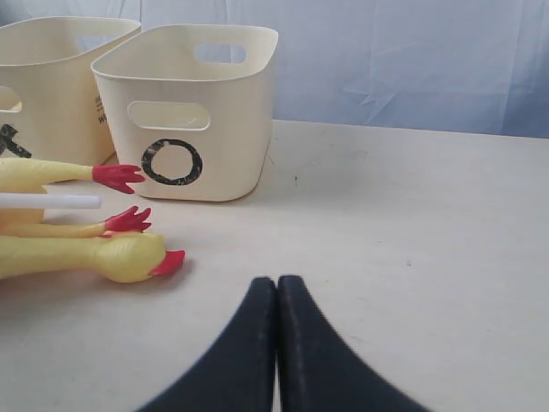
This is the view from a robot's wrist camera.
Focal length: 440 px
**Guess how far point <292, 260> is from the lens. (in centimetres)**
41.3

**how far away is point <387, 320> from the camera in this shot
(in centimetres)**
35.4

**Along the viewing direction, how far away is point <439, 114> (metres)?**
0.755

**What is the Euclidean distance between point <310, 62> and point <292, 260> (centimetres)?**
45.2

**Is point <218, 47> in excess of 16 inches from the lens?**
Yep.

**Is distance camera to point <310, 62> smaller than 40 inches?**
Yep.

